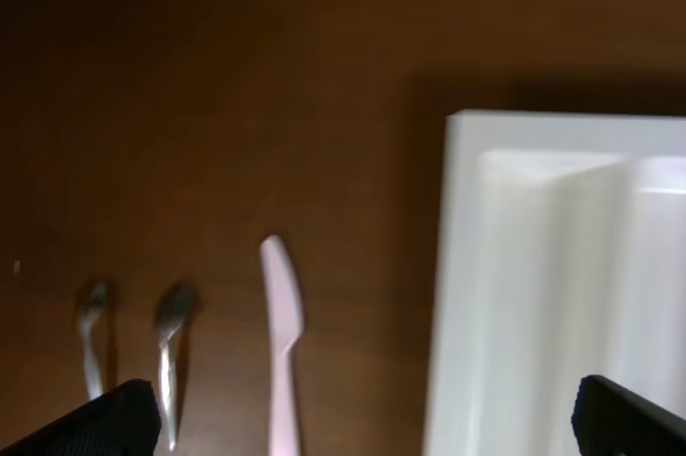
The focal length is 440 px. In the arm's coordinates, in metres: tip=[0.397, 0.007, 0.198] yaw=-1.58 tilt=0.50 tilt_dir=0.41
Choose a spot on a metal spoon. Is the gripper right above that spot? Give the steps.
Metal spoon: at (179, 299)
Spot straight below the gripper: (434, 295)
Error right in the picture: about -0.192 m
Error up in the picture: about -0.010 m
Picture right, in the arm's axes = (cos(yaw), sin(yaw)) = (cos(-1.58), sin(-1.58)) = (-0.009, -1.000)
Picture up, in the arm's axes = (-sin(yaw), cos(yaw)) = (1.000, -0.009)
Move = error right * picture right + error up * picture up = -0.192 * (-0.009, -1.000) + (-0.010) * (1.000, -0.009) = (-0.008, 0.192) m
Goal = tip + move = (0.397, 0.007) + (-0.008, 0.192) = (0.389, 0.199) m
Length of the move = sqrt((-0.008)^2 + 0.192^2) = 0.192 m
Lined up (within 0.02 m)? 0.192 >= 0.02, so no
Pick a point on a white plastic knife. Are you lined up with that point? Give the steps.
White plastic knife: at (281, 289)
Spot straight below the gripper: (434, 295)
Error right in the picture: about -0.108 m
Error up in the picture: about 0.000 m
Picture right, in the arm's axes = (cos(yaw), sin(yaw)) = (cos(-1.58), sin(-1.58)) = (-0.009, -1.000)
Picture up, in the arm's axes = (-sin(yaw), cos(yaw)) = (1.000, -0.009)
Move = error right * picture right + error up * picture up = -0.108 * (-0.009, -1.000) + 0.000 * (1.000, -0.009) = (0.001, 0.108) m
Goal = tip + move = (0.397, 0.007) + (0.001, 0.108) = (0.398, 0.115) m
Length of the move = sqrt(0.001^2 + 0.108^2) = 0.108 m
Lined up (within 0.02 m)? 0.108 >= 0.02, so no
